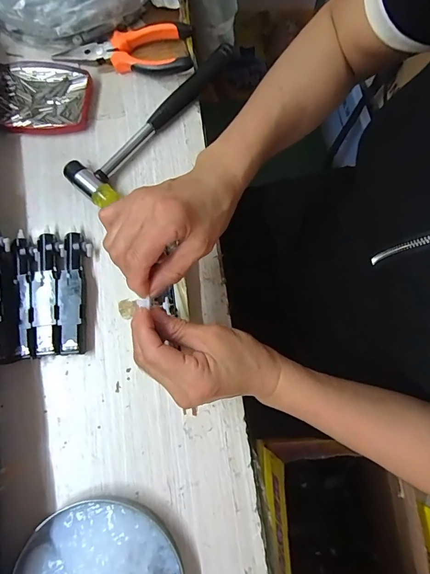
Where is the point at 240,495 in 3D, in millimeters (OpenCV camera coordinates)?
(23, 188, 326)

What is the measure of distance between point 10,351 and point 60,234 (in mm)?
128

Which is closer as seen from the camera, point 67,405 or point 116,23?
point 67,405

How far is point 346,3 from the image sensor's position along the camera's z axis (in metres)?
0.303

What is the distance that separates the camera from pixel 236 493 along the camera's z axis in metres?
0.326

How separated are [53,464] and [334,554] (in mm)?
698

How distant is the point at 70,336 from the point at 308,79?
12.25 inches

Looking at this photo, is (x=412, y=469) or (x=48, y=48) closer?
(x=412, y=469)

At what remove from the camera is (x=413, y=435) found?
0.906ft

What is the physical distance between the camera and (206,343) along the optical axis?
25.7 cm

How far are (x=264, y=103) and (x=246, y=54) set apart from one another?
800 millimetres

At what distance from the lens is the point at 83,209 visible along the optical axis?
15.15 inches

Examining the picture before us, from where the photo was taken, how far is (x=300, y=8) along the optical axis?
88.4cm

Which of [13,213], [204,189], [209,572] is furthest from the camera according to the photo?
[13,213]

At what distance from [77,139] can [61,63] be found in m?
0.095

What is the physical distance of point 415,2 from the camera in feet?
0.803

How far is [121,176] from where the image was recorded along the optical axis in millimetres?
386

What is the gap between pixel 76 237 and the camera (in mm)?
365

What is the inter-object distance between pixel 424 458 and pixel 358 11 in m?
0.355

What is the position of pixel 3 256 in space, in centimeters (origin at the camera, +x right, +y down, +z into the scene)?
(-20.5, -3.0, 34.9)

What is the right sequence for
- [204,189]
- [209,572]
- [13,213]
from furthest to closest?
1. [13,213]
2. [209,572]
3. [204,189]

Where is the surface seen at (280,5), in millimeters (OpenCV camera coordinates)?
(154, -666, 856)

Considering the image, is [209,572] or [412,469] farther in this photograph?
[209,572]
